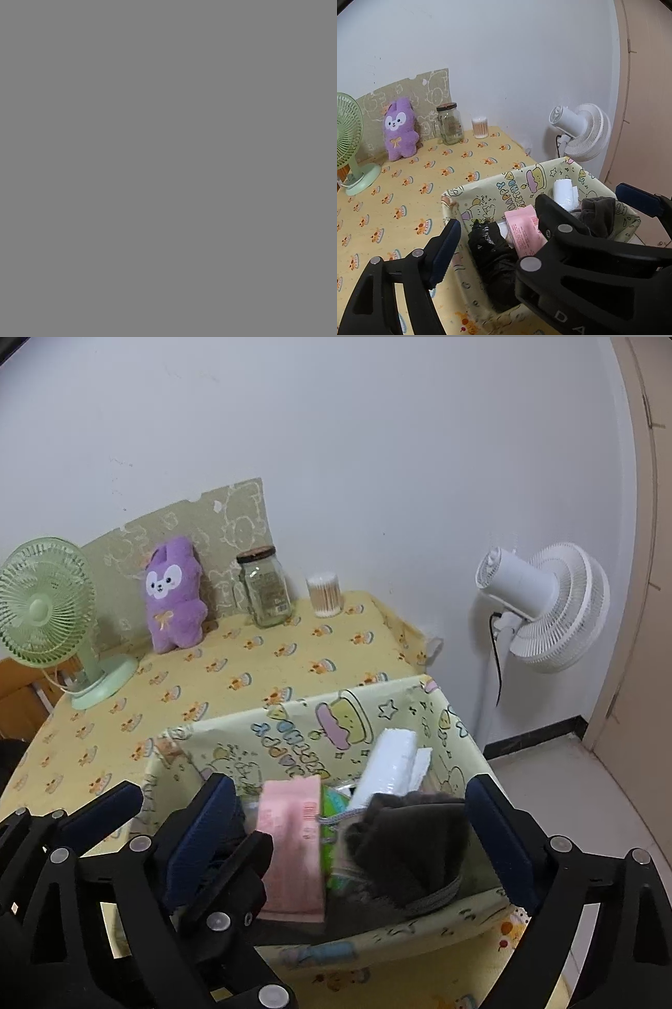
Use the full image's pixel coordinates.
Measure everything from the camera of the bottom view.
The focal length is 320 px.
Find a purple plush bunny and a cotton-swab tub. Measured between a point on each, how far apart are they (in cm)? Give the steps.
Purple plush bunny: at (174, 594), depth ≈ 51.3 cm
Cotton-swab tub: at (325, 594), depth ≈ 54.5 cm
Gap in the image plane ≈ 28.5 cm
Depth gap = 54.5 − 51.3 = 3.2 cm
Straight-line distance = √(gap in the image plane² + depth gap²) = √(28.5² + 3.2²) = 28.7 cm
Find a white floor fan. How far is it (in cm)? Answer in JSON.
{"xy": [549, 606], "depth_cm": 51.8}
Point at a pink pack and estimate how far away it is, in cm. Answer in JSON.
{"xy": [290, 848], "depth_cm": 16.4}
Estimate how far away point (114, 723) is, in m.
0.40
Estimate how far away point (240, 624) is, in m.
0.60
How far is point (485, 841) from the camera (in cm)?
8.9
